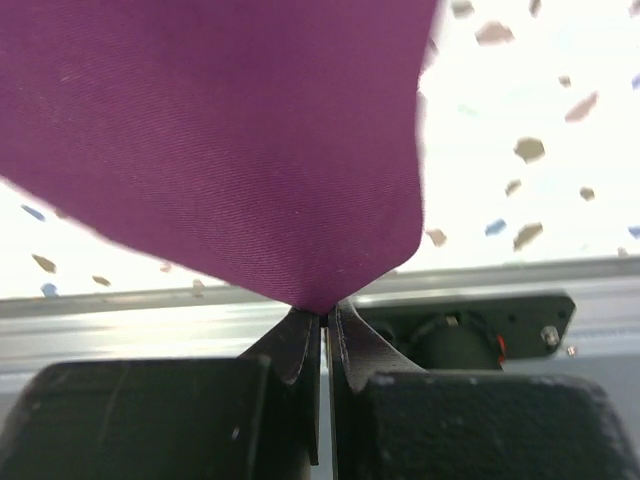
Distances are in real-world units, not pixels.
Going straight from the point at (185, 284) to the point at (93, 327) covers 9.3 cm.
Of the point at (570, 46) and the point at (66, 263), the one farther from the camera is the point at (66, 263).
Along the camera's viewing axis, the point at (566, 330) is 32.5 cm out.
Checking the point at (93, 327) against the point at (420, 152), the farther from the camera turns out to be the point at (93, 327).
The estimated depth of the point at (419, 303) from the camera is 31.3 cm.
